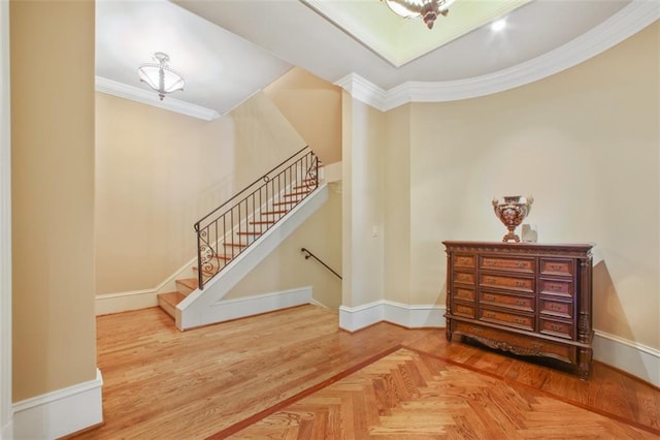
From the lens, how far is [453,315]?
9.80 feet

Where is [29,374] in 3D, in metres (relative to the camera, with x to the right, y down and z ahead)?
(-1.61, 0.82, 1.54)

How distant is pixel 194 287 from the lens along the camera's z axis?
392cm

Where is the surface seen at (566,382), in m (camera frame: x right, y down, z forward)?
(1.82, 1.25, 2.22)

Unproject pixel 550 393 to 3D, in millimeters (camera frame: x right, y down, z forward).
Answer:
(1581, 1241, 2078)

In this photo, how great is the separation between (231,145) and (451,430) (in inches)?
206

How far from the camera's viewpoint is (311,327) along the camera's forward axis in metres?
3.45

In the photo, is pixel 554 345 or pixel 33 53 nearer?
pixel 33 53

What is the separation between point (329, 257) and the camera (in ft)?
16.3

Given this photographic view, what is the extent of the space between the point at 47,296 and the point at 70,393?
56 cm

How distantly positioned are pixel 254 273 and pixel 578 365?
3478mm

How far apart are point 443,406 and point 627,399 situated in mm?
1303

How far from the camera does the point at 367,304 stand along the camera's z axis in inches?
139

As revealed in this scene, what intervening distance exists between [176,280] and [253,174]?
2.36 m

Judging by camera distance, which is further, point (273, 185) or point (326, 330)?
point (273, 185)

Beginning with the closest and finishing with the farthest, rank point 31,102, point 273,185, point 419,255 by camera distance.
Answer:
point 31,102
point 419,255
point 273,185

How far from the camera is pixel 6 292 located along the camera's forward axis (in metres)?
1.39

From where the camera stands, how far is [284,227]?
170 inches

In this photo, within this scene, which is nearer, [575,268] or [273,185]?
[575,268]

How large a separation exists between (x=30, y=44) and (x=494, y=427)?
340 cm

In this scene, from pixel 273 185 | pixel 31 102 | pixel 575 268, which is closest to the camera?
pixel 31 102

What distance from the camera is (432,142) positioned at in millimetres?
3518

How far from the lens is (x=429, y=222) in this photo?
3500mm
